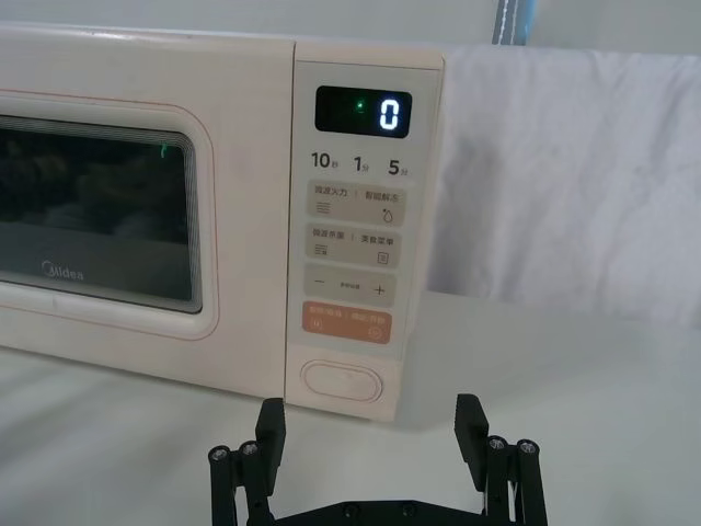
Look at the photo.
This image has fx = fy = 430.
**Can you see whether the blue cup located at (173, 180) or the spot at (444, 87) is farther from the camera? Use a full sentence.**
I'd need a view that shows the blue cup, and this one doesn't.

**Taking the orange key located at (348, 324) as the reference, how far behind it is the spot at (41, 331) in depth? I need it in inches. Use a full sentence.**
From the viewpoint, the spot at (41, 331) is farther than the orange key located at (348, 324) by approximately 2.1 inches.

